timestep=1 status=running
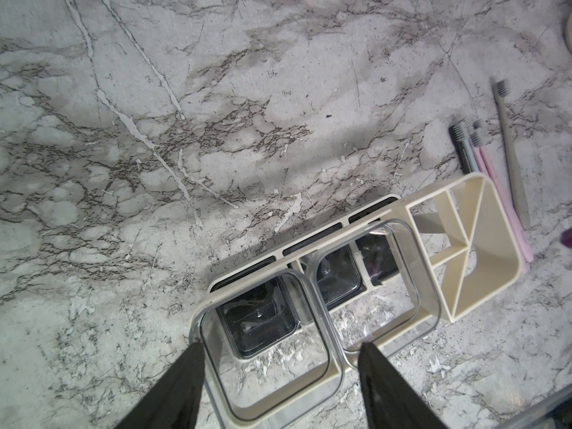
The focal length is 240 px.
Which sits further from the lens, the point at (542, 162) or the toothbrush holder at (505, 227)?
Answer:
the point at (542, 162)
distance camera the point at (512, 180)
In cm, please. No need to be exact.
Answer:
32cm
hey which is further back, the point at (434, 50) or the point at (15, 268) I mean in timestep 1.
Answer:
the point at (434, 50)
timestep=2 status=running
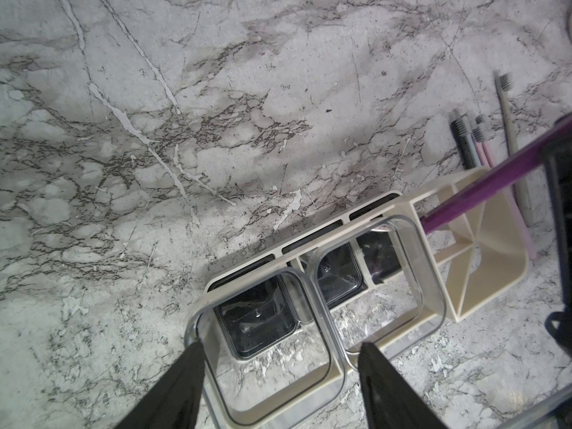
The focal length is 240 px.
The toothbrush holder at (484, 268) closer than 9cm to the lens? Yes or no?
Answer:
no
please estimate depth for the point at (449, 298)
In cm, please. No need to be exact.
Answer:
16cm
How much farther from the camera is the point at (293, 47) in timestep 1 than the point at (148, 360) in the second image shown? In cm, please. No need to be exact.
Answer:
5cm
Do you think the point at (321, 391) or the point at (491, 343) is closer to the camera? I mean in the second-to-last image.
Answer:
the point at (321, 391)
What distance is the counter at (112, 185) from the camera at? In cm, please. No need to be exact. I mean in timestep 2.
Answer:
21cm
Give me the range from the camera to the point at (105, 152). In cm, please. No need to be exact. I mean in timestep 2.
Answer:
21cm
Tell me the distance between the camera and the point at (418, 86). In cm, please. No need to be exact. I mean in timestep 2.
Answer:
29cm
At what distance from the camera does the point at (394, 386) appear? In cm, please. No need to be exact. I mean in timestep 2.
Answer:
7cm
